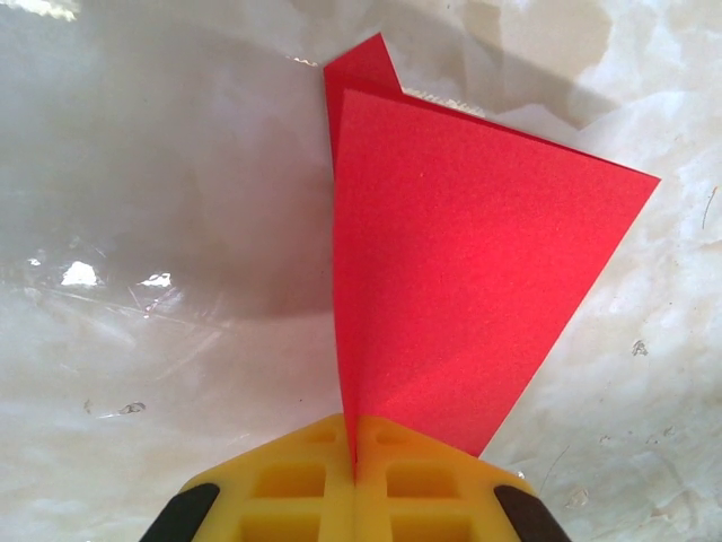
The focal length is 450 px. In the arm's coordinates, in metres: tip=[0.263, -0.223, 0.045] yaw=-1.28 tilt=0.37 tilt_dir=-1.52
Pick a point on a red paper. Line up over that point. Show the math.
Red paper: pixel (477, 228)
Going straight down, the gripper lands at: (315, 345)
Error right in the picture ~ 0.042 m
Error up in the picture ~ 0.030 m
Picture right, in the arm's axes = (cos(yaw), sin(yaw)) = (cos(-1.28), sin(-1.28)) = (0.287, -0.958)
Picture up, in the arm's axes = (-sin(yaw), cos(yaw)) = (0.958, 0.287)
Move = error right * picture right + error up * picture up = 0.042 * (0.287, -0.958) + 0.030 * (0.958, 0.287) = (0.041, -0.032) m
New position = tip + move = (0.263, -0.223) + (0.041, -0.032) = (0.304, -0.255) m
Distance to move = sqrt(0.041**2 + (-0.032)**2) = 0.052 m
Already lined up (within 0.02 m)? 0.052 >= 0.02, so no
